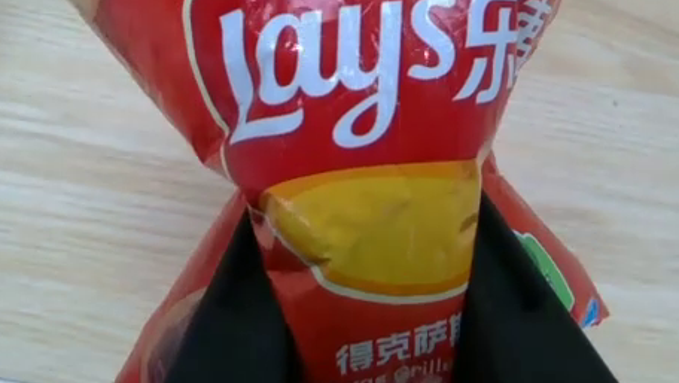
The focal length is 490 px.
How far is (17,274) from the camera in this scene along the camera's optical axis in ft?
0.840

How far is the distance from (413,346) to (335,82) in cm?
4.4

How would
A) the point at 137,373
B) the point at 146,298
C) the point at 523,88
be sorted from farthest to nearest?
the point at 523,88
the point at 146,298
the point at 137,373

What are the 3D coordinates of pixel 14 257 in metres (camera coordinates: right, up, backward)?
(-0.175, -0.035, -0.258)

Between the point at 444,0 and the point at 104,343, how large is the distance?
254mm

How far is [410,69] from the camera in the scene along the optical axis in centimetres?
6.4

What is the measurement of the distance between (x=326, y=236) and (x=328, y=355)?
0.072ft

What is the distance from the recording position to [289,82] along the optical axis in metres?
0.064

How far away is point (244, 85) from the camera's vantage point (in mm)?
66

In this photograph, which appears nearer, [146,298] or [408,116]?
[408,116]

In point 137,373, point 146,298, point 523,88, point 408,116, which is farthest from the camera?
point 523,88

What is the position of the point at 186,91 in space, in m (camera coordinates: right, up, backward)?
(-0.022, 0.015, -0.071)

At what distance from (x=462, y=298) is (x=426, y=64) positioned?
40 millimetres

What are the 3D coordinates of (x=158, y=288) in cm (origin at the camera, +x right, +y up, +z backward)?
(-9.7, -5.2, -26.0)

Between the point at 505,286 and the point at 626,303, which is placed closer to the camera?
the point at 505,286

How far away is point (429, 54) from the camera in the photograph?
6.4cm

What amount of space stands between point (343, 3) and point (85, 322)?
0.251 meters

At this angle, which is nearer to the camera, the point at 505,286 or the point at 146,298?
the point at 505,286

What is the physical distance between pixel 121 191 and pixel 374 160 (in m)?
0.241

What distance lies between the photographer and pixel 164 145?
11.01 inches

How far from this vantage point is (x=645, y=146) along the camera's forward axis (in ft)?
1.004

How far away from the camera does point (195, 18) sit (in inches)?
2.55

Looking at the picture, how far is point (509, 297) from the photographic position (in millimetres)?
83
